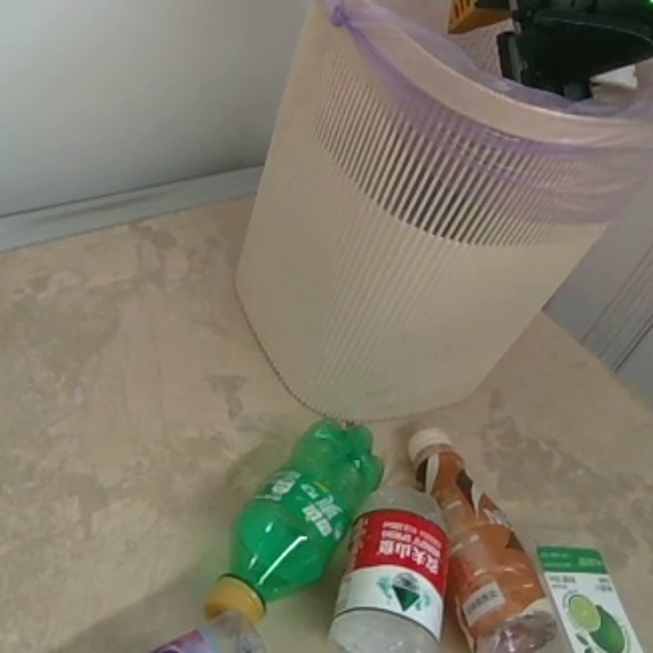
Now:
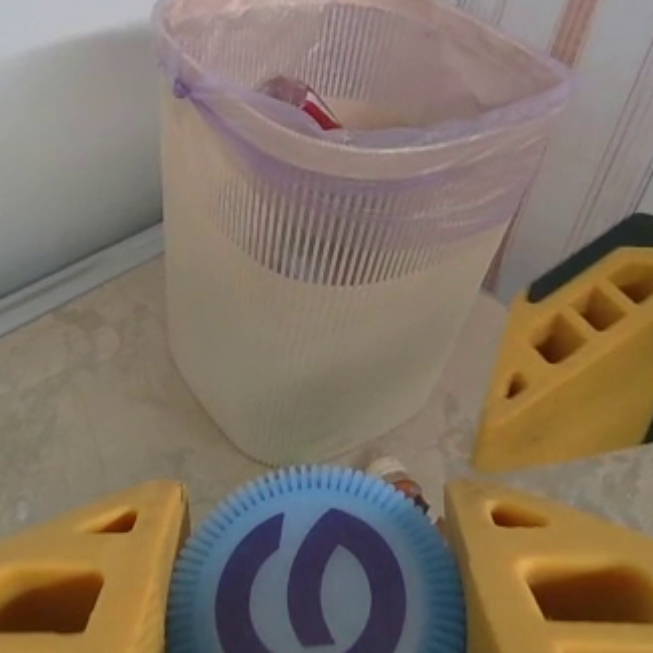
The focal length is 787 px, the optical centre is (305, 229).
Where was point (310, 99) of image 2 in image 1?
hidden
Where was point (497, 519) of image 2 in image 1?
on the gripper
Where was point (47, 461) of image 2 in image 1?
[107, 356]
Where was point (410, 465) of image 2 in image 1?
[455, 444]
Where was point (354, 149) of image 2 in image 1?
[509, 100]
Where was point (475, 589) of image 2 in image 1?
on the gripper
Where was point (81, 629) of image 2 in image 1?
on the gripper
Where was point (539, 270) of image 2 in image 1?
[594, 301]
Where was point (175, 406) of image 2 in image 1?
[235, 337]
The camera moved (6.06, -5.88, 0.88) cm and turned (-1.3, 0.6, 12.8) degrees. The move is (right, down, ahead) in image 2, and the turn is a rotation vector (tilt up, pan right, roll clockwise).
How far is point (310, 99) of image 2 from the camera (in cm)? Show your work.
Same point in image 1: hidden, so can't triangulate
Depth ≈ 63.3 cm
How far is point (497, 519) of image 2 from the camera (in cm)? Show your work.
Same point in image 1: it moves with the camera, so can't triangulate
Depth ≈ 8.1 cm
